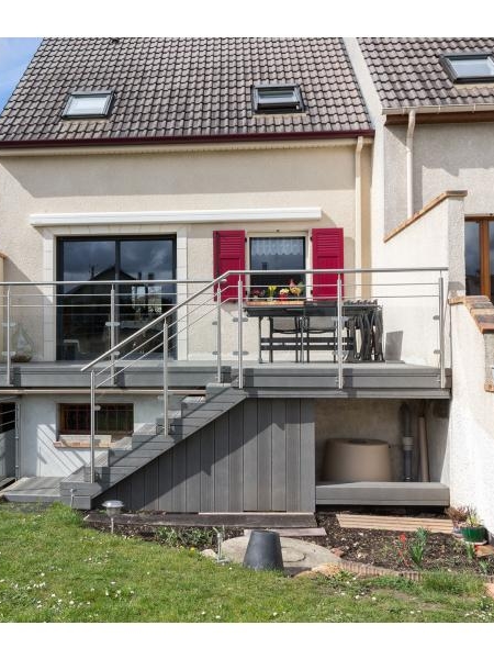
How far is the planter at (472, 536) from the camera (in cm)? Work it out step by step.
Opposite edges: (460, 533), (488, 533)
Actual span ≈ 26.6 cm
Apparent span = 488 - 460 = 28 px
Focal length ≈ 620 px
Distance from the camera = focal length * actual span / apparent span = 620 * 26.6 / 28 = 589.0 cm
